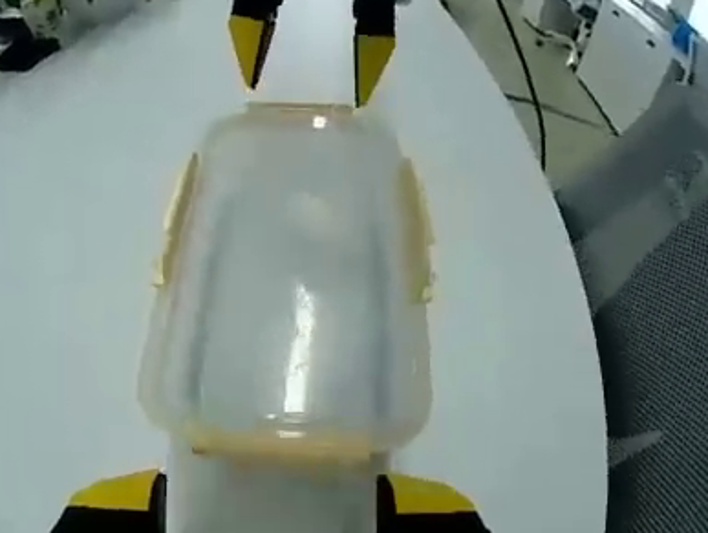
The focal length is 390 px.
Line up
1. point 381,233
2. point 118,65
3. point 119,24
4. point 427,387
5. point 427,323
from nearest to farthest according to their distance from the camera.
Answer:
point 427,387
point 427,323
point 381,233
point 118,65
point 119,24

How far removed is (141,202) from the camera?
0.250 meters

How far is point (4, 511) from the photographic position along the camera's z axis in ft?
0.397

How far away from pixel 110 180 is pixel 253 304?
0.166m

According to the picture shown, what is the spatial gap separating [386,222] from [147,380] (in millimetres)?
183

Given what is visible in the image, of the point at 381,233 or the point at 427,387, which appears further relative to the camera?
the point at 381,233

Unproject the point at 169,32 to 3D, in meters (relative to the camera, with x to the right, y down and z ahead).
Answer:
(-0.227, -0.325, 0.410)

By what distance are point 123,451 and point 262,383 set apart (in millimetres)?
87

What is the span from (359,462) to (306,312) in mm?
90

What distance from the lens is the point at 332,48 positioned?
1.312ft

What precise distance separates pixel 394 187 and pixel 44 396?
27.8cm

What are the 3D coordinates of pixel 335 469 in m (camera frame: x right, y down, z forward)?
(-0.006, 0.103, 0.179)

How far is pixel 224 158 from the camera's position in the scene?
11.07 inches

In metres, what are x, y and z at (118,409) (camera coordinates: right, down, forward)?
(-0.127, 0.079, 0.174)

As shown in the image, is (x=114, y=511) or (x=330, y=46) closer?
(x=114, y=511)

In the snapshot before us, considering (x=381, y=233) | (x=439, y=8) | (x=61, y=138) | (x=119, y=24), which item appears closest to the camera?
(x=381, y=233)

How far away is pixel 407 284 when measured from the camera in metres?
0.243

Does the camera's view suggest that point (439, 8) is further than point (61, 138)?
Yes

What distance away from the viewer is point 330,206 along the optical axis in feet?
0.878

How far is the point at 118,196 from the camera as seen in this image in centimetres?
25.1

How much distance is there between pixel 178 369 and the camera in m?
0.192

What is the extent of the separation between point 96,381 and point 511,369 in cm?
25.1

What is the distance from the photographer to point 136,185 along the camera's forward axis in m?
0.258
